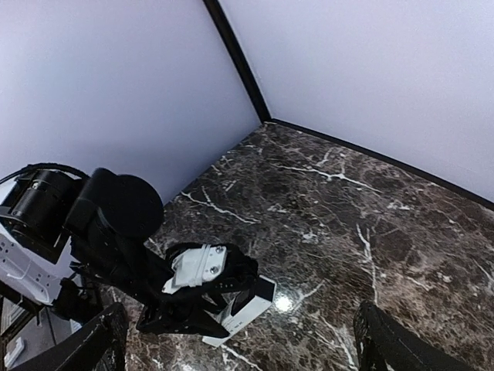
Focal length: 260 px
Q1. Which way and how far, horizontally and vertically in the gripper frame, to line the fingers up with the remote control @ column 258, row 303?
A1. 1.7 centimetres to the right; 11.2 centimetres down

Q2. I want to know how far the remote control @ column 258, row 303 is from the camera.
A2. ~23.2 centimetres

